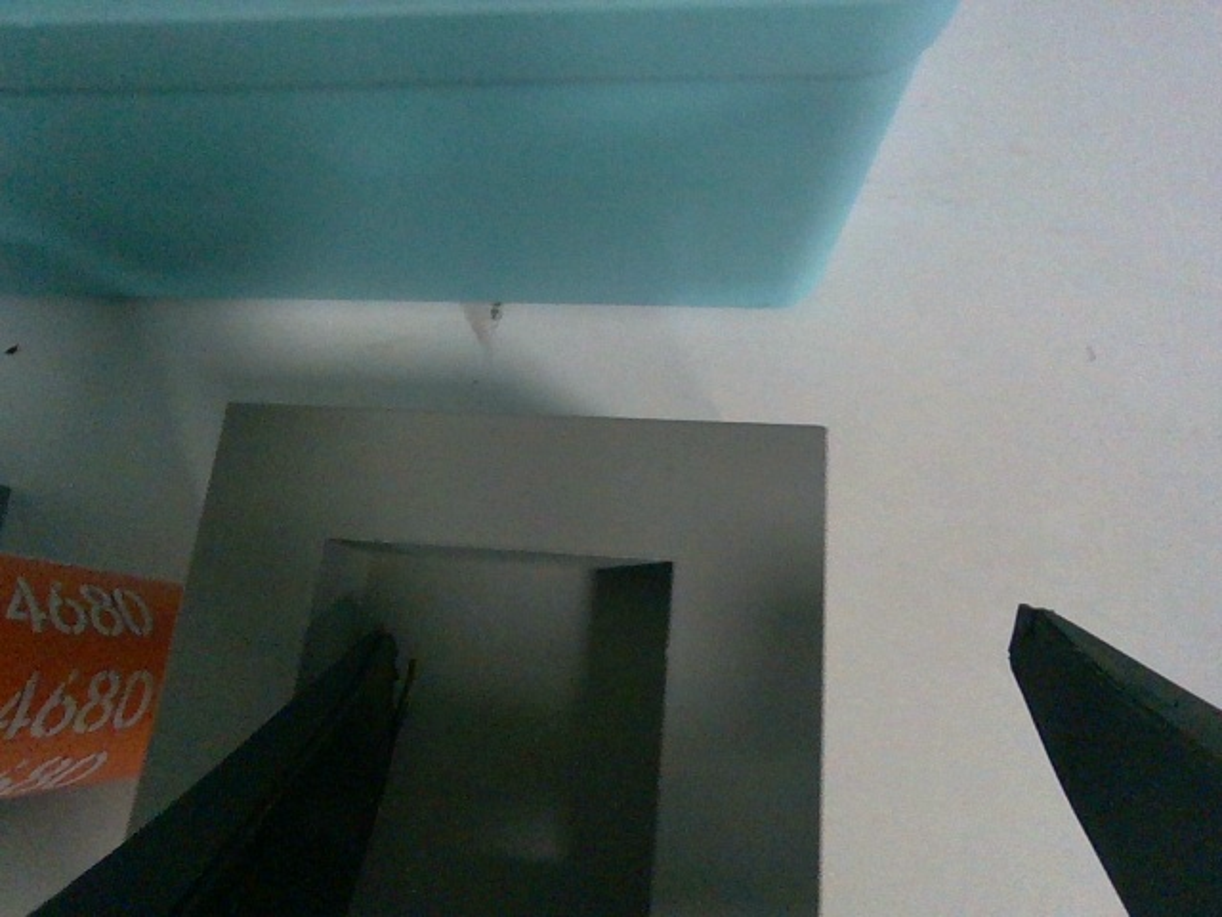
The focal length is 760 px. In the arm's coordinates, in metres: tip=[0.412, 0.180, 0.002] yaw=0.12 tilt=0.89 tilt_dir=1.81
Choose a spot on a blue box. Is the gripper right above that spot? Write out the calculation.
Blue box: pixel (527, 151)
Spot straight below the gripper: (671, 638)
Gap right in the picture ≈ -0.025 m
Gap up in the picture ≈ 0.088 m
Picture right, in the arm's axes = (cos(yaw), sin(yaw)) = (cos(0.12), sin(0.12)) = (0.993, 0.120)
Picture up, in the arm's axes = (-sin(yaw), cos(yaw)) = (-0.120, 0.993)
Move = gap right × picture right + gap up × picture up = -0.025 × (0.993, 0.120) + 0.088 × (-0.120, 0.993) = (-0.035, 0.084) m
Target = tip + move = (0.412, 0.180) + (-0.035, 0.084) = (0.377, 0.264) m
Distance to move = √((-0.035)² + 0.084²) = 0.091 m
Lined up (within 0.02 m)? 0.091 ≥ 0.02, so no
